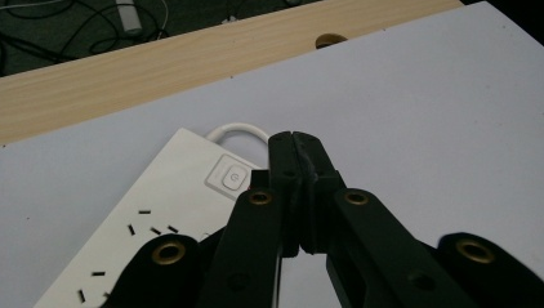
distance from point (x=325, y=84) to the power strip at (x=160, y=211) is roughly 19.9 cm
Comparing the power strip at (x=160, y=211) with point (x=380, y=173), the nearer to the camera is the power strip at (x=160, y=211).
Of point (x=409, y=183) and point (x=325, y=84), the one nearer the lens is point (x=409, y=183).
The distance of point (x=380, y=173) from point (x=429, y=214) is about 5.2 cm.
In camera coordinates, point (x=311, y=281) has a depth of 20.0 cm.
